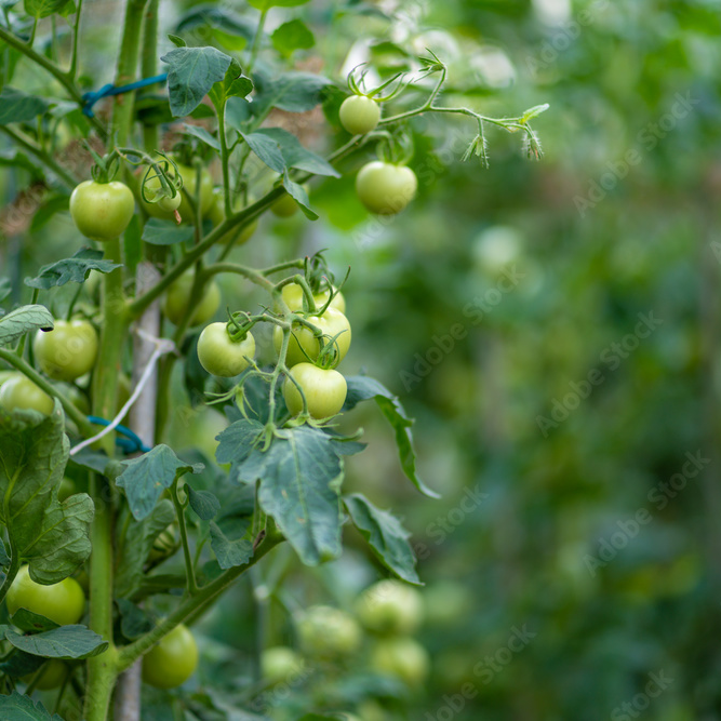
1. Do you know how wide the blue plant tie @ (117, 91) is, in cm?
0.8 centimeters
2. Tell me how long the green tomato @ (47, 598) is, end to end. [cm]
4.8 centimeters
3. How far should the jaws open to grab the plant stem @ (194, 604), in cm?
0.8 centimeters
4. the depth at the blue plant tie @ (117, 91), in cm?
85.4 centimeters
